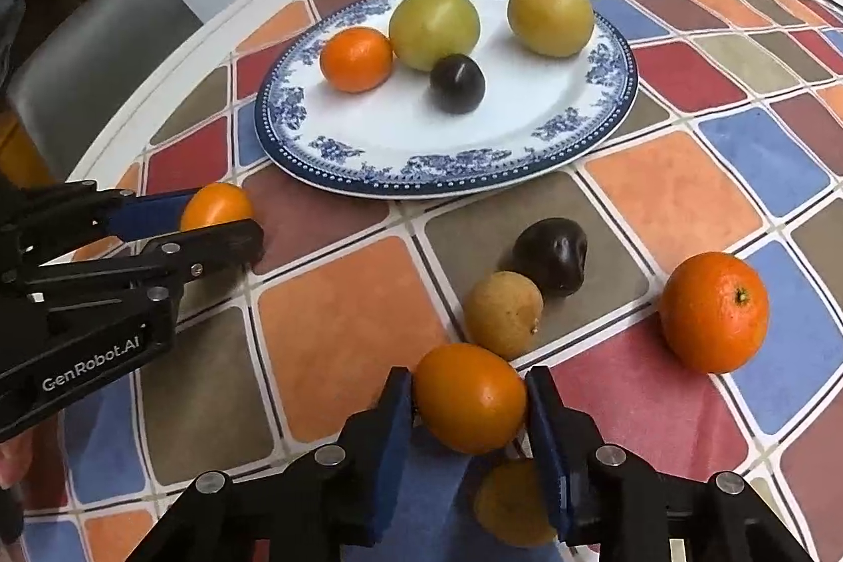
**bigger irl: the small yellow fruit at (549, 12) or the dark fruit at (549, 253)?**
small yellow fruit

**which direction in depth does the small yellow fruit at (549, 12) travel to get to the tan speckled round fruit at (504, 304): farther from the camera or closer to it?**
closer

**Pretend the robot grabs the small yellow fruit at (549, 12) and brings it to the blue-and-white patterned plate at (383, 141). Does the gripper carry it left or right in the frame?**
left

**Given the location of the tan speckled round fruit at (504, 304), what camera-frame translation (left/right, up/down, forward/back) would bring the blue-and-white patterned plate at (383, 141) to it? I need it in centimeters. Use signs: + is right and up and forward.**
+5.2, -7.1, -6.3

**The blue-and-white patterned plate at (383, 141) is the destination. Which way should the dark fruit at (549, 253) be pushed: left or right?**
left

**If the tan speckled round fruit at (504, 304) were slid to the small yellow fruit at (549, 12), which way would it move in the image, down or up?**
up

